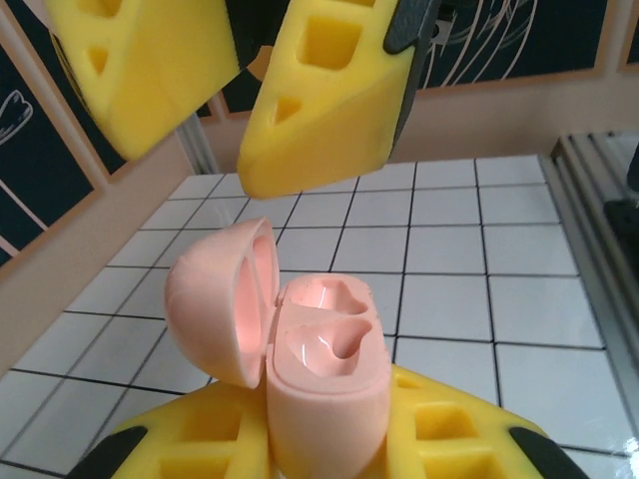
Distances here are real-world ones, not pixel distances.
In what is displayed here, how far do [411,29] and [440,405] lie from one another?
0.068m

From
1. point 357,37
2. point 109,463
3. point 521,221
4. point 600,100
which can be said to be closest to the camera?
point 109,463

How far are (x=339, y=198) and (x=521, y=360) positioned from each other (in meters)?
0.390

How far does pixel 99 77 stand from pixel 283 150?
0.132 ft

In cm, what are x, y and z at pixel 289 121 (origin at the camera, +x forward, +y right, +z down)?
(7.4, -0.5, -2.2)

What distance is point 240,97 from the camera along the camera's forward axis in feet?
2.634

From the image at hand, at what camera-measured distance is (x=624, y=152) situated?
2.036 ft

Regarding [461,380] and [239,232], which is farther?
[461,380]

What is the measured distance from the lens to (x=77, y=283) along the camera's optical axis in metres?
0.618

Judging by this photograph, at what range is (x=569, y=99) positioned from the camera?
65.6 centimetres

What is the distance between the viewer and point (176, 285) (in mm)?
64

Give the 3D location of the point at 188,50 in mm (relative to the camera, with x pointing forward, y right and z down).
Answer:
(97, -32, -47)

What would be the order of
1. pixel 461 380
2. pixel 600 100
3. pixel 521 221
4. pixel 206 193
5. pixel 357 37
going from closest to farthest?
pixel 357 37
pixel 461 380
pixel 521 221
pixel 600 100
pixel 206 193

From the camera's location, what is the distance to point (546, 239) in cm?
50.5

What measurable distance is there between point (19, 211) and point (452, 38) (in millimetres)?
703

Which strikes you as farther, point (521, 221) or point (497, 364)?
point (521, 221)

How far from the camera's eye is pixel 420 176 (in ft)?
2.247

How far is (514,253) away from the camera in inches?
19.61

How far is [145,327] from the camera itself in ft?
1.746

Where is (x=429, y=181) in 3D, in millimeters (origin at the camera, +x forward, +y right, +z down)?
(668, 190, -103)

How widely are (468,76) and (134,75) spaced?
0.709 m

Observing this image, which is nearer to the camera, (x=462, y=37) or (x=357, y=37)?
(x=357, y=37)

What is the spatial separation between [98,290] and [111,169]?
8.48 inches
